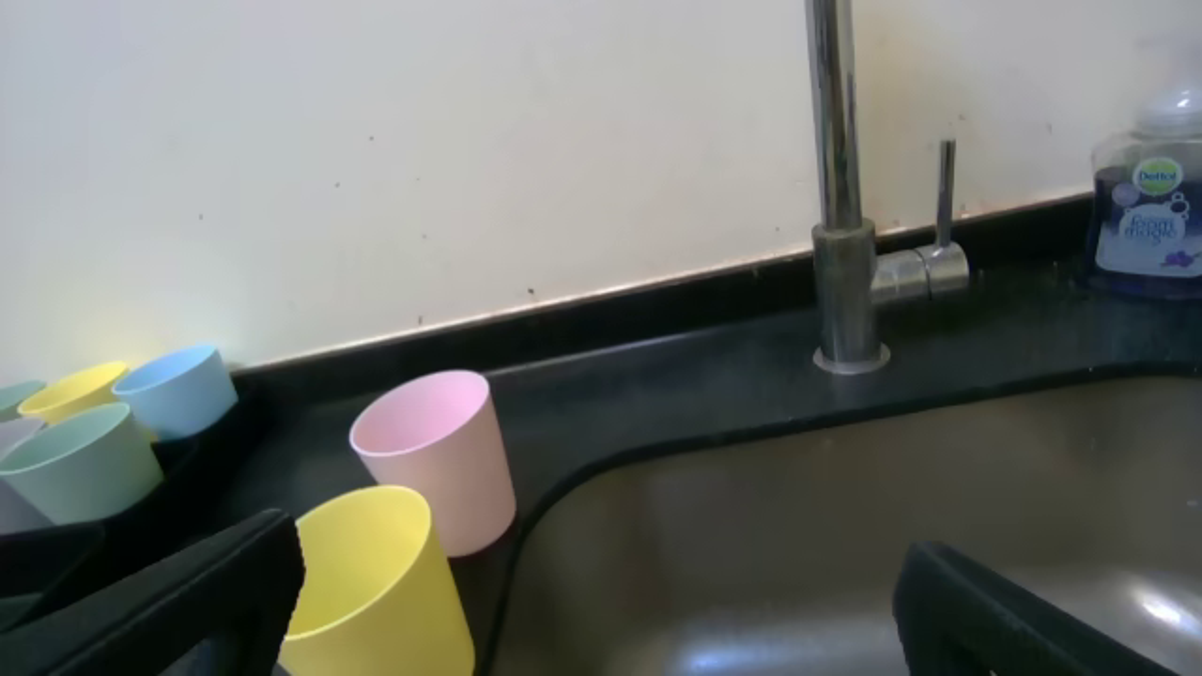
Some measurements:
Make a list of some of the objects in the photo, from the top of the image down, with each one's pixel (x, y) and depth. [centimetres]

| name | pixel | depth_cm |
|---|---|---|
| soap bottle | [1146, 228] | 38.4 |
| metal faucet | [849, 275] | 37.6 |
| yellow cup | [79, 391] | 50.1 |
| light blue cup | [183, 393] | 46.3 |
| pink cup | [436, 436] | 35.5 |
| light green cup | [94, 464] | 38.9 |
| metal sink | [778, 556] | 41.0 |
| black tray | [44, 571] | 38.9 |
| yellow cup | [389, 590] | 21.2 |

